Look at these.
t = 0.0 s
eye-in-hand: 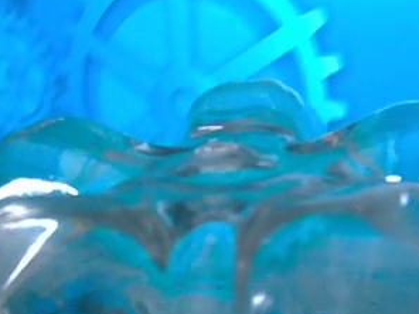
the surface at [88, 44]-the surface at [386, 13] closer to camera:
the surface at [386, 13]
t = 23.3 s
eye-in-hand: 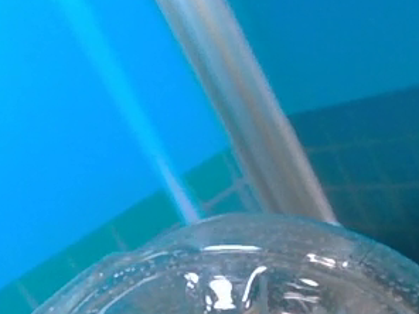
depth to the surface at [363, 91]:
355 millimetres
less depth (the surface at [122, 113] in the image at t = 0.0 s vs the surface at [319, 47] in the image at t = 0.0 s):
the surface at [319, 47] in the image at t = 0.0 s
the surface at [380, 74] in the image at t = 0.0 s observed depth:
421 millimetres
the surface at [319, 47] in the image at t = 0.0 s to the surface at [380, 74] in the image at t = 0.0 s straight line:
52 millimetres
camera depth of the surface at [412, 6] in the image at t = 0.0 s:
402 millimetres
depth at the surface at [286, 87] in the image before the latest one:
456 millimetres
